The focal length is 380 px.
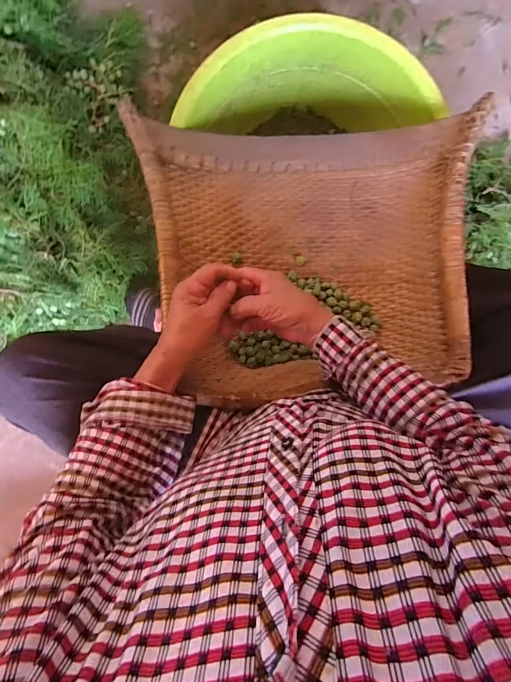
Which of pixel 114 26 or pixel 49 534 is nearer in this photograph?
pixel 49 534

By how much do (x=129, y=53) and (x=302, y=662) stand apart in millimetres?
971

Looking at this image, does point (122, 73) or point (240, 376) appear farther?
point (122, 73)

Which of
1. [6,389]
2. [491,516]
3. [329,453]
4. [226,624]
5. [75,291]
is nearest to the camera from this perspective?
[226,624]

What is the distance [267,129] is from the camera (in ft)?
2.473

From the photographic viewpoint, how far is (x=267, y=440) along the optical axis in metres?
0.347

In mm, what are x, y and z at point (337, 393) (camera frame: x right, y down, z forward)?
(95, 61, 439)

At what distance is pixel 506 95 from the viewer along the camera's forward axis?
2.645 feet

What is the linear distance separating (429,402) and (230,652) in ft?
0.839

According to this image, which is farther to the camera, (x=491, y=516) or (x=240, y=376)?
(x=240, y=376)

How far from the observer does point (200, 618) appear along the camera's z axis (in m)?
0.209

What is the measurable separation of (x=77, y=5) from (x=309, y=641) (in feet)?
3.576

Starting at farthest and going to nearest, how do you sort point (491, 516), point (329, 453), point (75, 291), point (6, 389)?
point (75, 291), point (6, 389), point (329, 453), point (491, 516)

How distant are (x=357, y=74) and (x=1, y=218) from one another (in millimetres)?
652

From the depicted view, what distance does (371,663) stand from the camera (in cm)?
16.7

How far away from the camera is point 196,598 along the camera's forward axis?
222 millimetres

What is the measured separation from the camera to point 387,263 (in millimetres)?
594

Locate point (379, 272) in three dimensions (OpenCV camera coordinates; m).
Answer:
(0.195, -0.108, 0.597)

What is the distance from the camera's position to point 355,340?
393mm

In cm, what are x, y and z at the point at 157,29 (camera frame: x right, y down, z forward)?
(-20.0, -63.4, 77.2)

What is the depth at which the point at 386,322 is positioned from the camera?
1.933 ft

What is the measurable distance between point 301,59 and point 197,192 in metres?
0.297

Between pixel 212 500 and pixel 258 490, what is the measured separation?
3.7 centimetres
